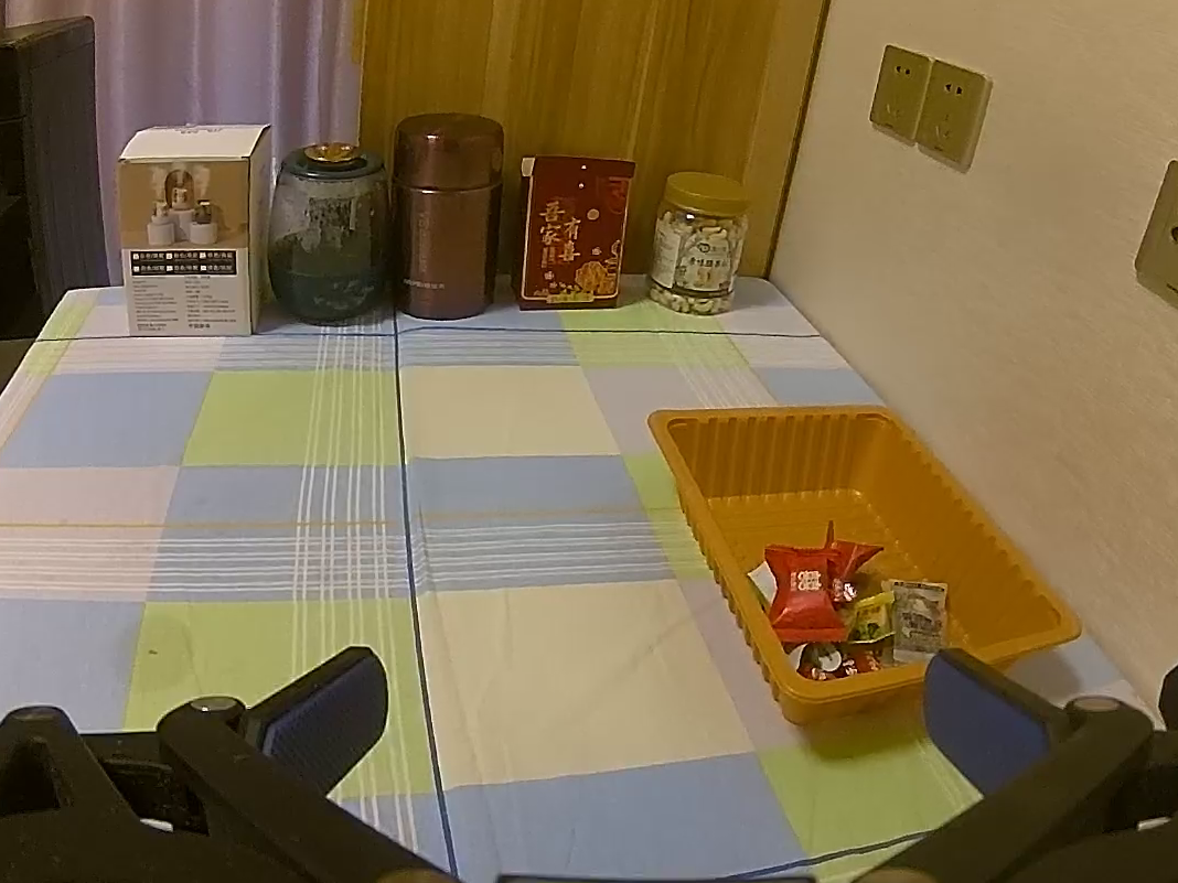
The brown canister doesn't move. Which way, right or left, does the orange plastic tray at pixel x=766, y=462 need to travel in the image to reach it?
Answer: Left
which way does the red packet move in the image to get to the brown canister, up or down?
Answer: Up
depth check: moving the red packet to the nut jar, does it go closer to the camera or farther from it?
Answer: Farther
